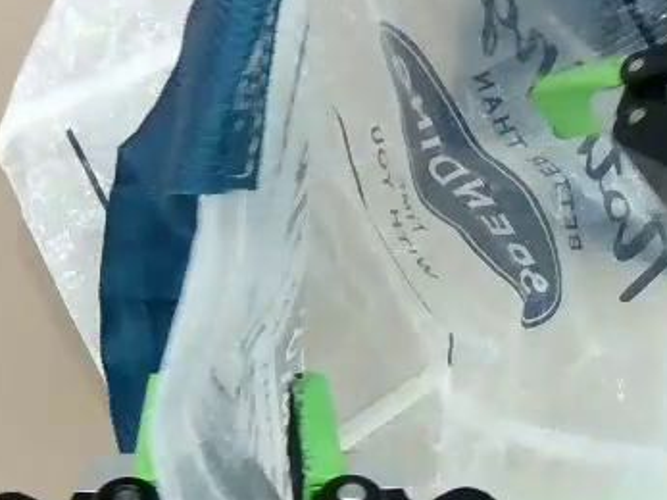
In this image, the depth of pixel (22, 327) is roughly 30.8 centimetres.
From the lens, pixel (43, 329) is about 31.3 centimetres away.
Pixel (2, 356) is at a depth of 30.3 centimetres.
